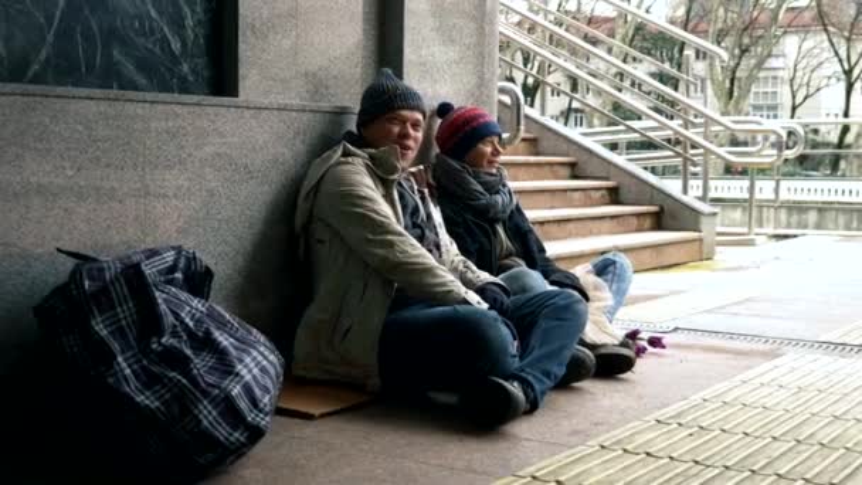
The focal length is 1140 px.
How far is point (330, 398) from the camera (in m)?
4.20
